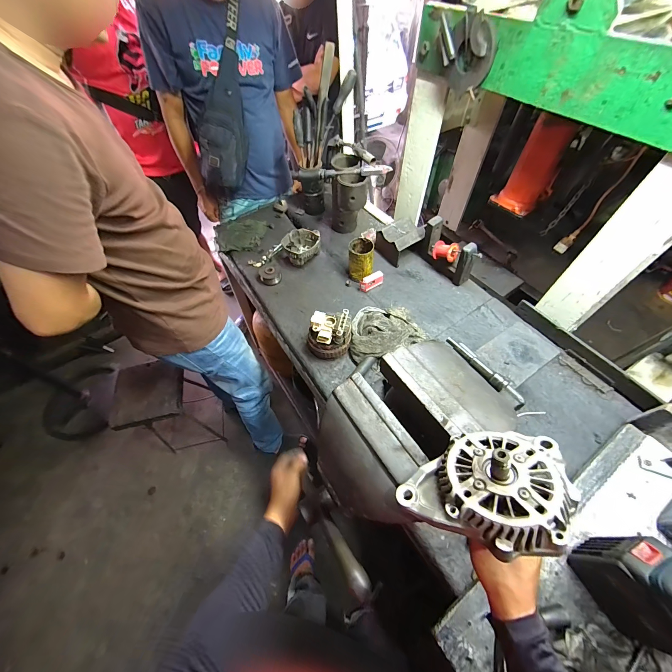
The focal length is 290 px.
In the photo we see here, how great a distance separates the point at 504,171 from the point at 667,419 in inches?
32.09

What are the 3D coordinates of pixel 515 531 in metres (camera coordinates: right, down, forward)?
(0.155, 0.168, 0.246)

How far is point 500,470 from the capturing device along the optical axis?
27.6 cm

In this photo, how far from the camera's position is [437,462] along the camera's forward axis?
32.9 centimetres

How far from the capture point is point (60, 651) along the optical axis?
3.634 feet

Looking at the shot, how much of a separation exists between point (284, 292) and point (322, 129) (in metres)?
0.544

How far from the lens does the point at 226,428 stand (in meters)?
1.486

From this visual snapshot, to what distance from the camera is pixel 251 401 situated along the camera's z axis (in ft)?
3.497

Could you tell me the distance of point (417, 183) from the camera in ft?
3.458

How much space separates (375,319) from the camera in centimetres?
75.3

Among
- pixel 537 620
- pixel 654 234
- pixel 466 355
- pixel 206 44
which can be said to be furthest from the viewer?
pixel 206 44

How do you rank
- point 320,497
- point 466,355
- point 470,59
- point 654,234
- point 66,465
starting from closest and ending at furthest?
1. point 320,497
2. point 466,355
3. point 654,234
4. point 470,59
5. point 66,465

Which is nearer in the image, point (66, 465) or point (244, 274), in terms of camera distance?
point (244, 274)

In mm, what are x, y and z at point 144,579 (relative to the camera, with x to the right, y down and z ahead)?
(-804, 1027, 1200)

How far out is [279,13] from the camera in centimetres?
97.1

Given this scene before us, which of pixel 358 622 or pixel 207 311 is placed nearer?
pixel 207 311

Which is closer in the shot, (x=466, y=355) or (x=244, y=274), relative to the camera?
(x=466, y=355)

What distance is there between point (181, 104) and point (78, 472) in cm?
170.9

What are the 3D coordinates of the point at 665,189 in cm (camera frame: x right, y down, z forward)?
(64.0, -28.3, 55.3)

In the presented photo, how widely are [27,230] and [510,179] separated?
114.3 centimetres

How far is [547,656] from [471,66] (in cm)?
107.5

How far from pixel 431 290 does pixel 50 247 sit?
85.8 cm

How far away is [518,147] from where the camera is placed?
0.892 m
